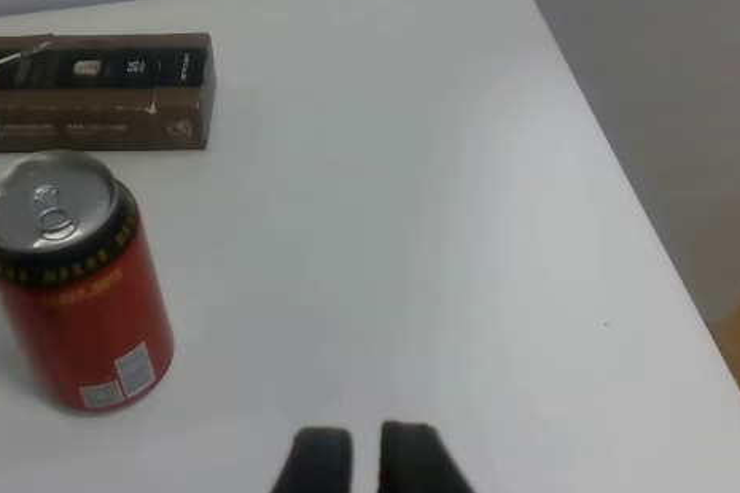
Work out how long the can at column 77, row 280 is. 0.120 metres
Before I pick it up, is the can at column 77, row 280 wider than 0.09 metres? no
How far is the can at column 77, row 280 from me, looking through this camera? 0.375 metres
